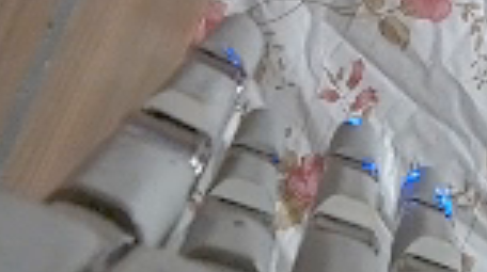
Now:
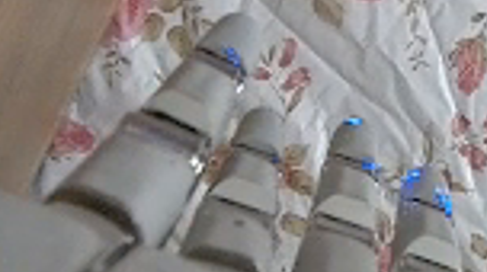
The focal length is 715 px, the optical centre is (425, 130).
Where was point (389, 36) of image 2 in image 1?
[453, 56]
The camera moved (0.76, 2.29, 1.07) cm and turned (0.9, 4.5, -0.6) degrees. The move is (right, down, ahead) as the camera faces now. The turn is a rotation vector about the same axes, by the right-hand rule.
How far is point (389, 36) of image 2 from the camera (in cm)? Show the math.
Match in image 1: (453, 56)
Lens distortion: small, but non-square pixels can throw off triangulation
Depth by eye ~ 58.1 cm
